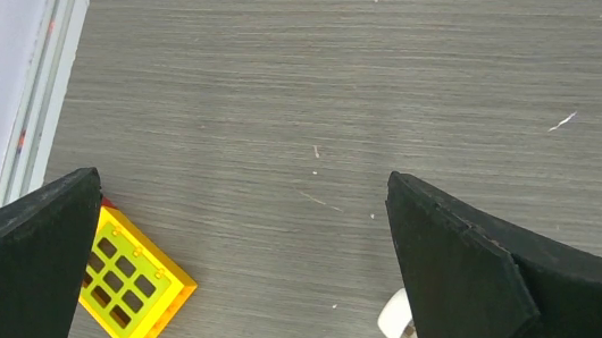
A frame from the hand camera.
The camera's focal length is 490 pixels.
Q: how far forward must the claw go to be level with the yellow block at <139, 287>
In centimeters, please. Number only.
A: 5.8
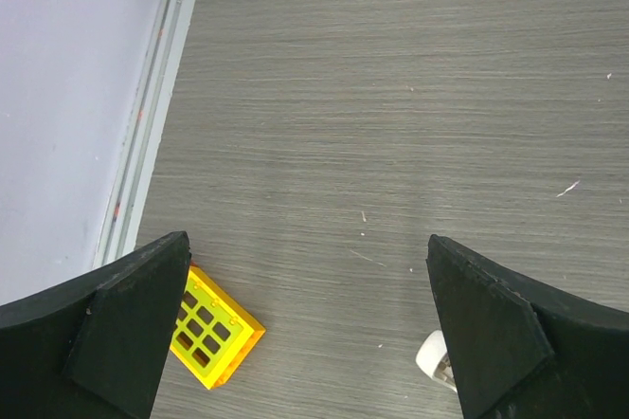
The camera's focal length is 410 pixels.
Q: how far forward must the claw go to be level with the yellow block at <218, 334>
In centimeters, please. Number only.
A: 5.5
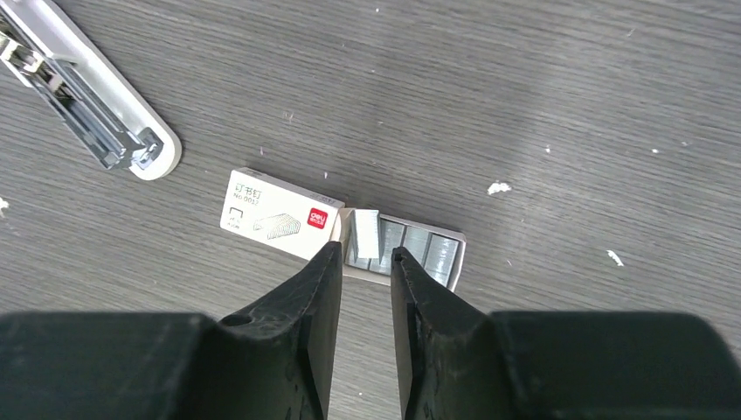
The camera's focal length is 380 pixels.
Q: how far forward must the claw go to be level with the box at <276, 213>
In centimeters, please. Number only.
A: 3.0
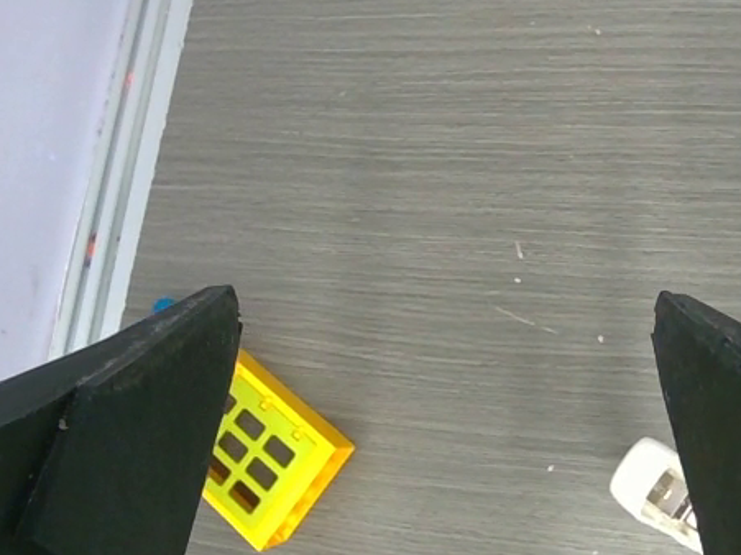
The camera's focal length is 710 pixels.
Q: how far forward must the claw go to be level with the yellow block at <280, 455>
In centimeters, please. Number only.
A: 6.0
